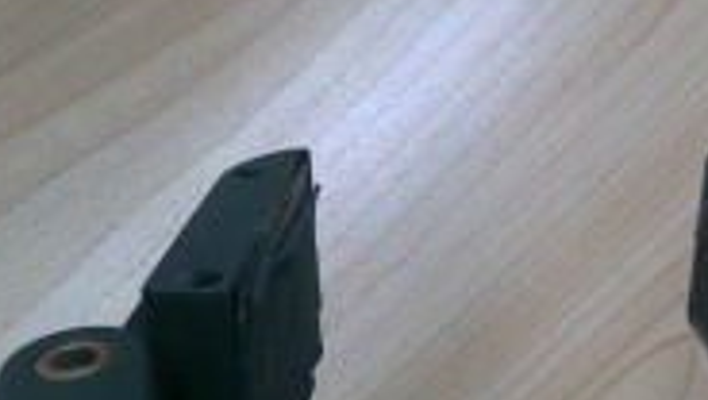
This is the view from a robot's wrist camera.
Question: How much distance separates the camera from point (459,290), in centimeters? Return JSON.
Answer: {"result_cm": 17.0}

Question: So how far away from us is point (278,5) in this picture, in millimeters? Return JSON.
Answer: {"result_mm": 194}

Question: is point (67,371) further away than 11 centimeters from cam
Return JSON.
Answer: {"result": false}

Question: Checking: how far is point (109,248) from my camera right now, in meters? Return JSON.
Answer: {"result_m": 0.170}

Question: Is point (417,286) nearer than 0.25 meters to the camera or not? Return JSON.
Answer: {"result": true}

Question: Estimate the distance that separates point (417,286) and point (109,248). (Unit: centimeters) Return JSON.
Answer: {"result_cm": 6.1}

